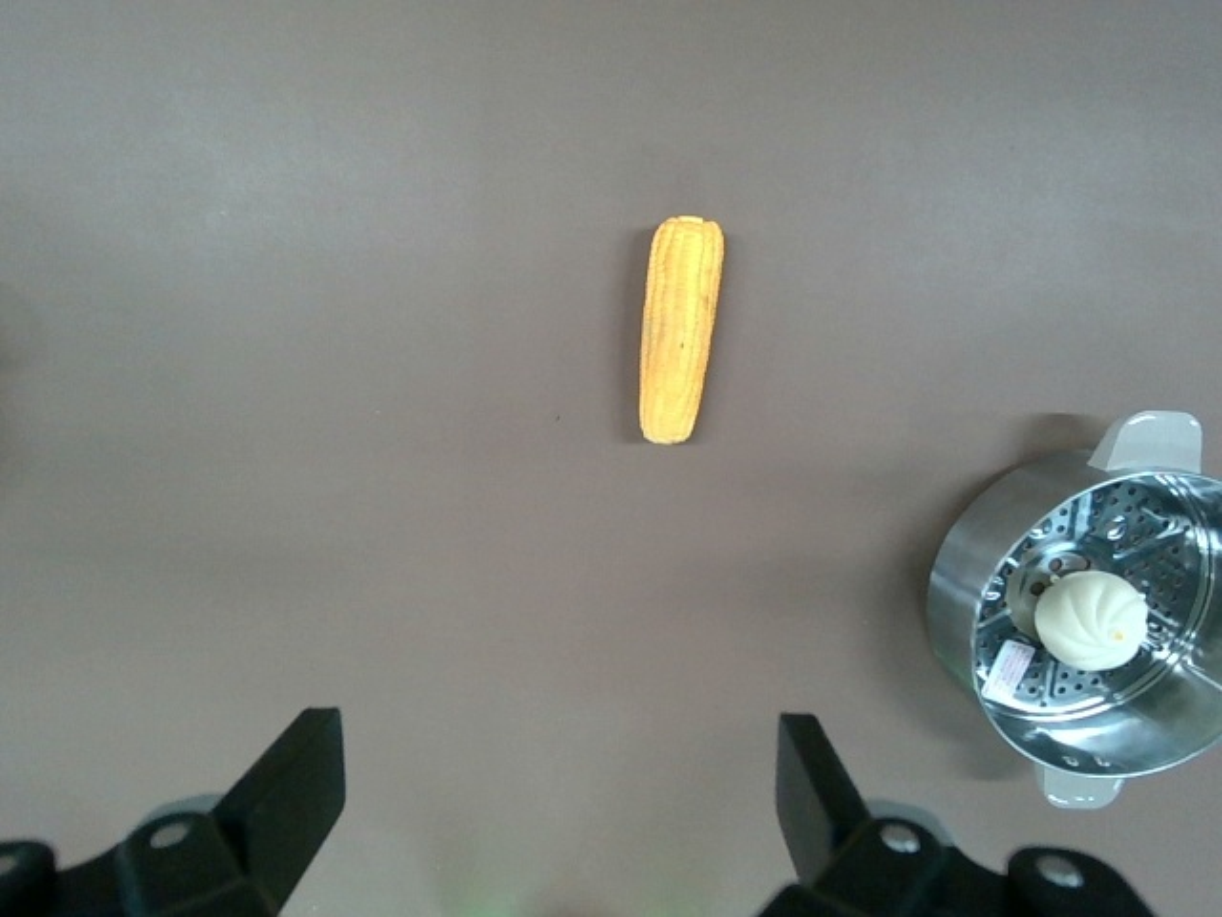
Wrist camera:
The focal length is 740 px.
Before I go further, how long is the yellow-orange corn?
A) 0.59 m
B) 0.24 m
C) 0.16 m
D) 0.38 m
C)
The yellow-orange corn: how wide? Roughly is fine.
0.05 m
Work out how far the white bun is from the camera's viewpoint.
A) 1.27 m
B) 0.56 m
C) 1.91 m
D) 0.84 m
B)
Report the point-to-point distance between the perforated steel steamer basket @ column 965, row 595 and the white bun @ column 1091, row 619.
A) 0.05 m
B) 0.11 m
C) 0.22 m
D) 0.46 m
B)
